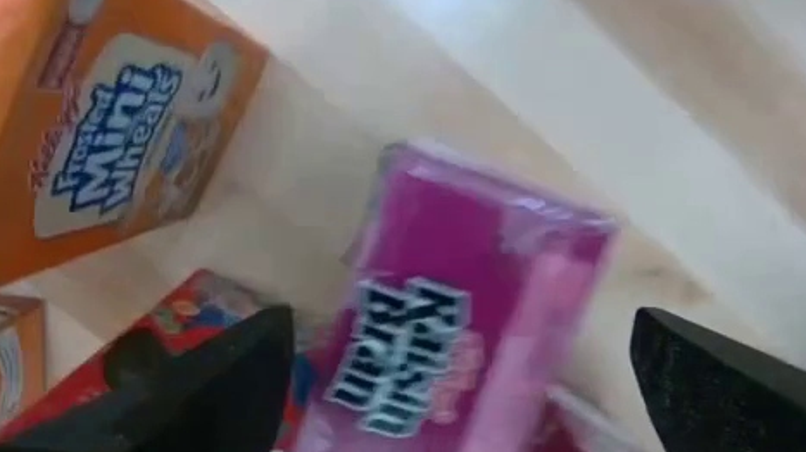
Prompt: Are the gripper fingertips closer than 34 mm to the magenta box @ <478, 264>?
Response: yes

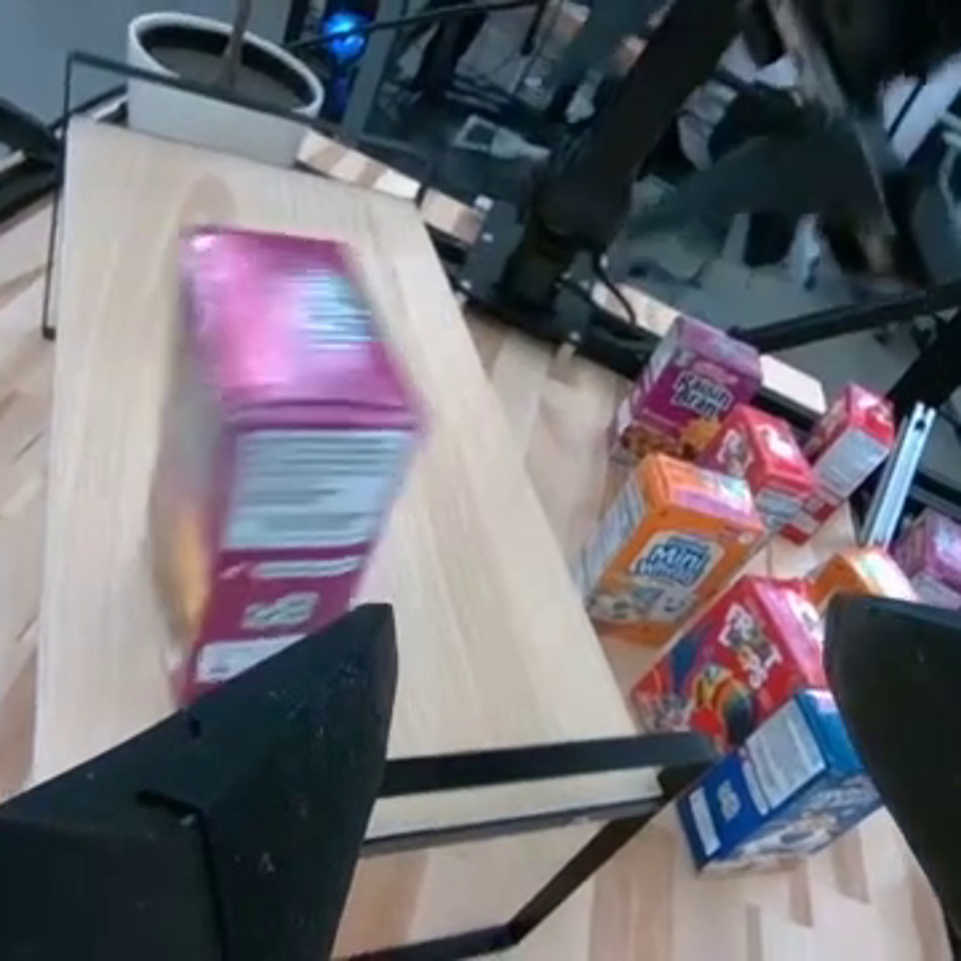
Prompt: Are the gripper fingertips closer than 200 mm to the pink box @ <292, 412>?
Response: yes

